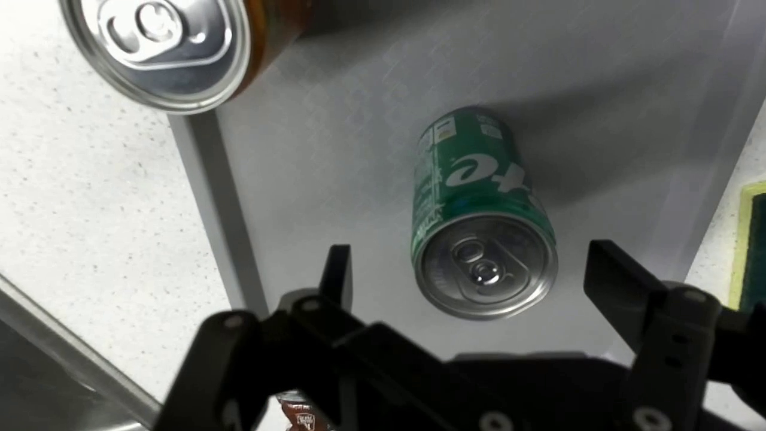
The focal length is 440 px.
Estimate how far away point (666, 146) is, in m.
0.25
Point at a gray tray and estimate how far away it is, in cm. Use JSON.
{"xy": [620, 81], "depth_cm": 23.0}
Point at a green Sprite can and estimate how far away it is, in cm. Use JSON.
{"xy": [485, 261], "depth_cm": 16.5}
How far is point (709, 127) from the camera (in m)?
0.23
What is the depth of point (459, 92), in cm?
23.7
